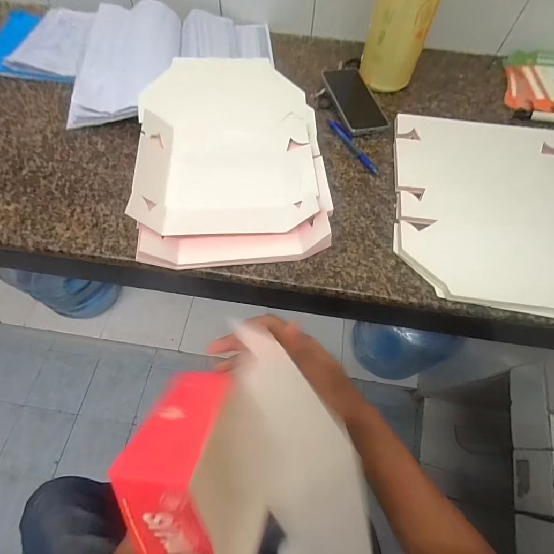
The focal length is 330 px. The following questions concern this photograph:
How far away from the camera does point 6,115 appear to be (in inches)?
22.46

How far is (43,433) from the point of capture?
1.121 m

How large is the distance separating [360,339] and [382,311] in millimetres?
444

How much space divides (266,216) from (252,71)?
0.294m

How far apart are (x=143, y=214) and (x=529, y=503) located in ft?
2.545

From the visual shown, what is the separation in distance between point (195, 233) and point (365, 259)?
0.246 metres

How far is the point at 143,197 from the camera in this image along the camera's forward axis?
17.27 inches

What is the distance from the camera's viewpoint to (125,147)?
0.544 m

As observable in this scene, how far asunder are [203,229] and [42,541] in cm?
56.0

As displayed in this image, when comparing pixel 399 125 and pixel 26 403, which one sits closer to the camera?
pixel 399 125

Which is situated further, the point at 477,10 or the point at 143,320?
the point at 143,320

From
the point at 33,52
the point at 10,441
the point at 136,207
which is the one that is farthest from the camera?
the point at 10,441

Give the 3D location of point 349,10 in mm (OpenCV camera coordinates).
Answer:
(150, -555, 676)

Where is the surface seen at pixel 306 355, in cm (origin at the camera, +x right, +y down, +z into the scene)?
(2.7, 7.3, 30.2)

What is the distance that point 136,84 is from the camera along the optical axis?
0.572 m

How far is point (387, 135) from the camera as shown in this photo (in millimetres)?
571

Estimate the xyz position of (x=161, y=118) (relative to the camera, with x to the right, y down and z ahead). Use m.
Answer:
(-0.186, -0.257, 0.525)

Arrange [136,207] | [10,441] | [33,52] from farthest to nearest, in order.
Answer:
[10,441] → [33,52] → [136,207]

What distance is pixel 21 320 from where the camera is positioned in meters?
1.218

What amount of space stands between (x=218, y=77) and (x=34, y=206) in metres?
0.367

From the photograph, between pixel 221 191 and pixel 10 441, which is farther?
pixel 10 441

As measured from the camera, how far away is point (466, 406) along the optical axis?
0.966m

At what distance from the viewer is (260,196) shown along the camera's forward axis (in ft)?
1.623
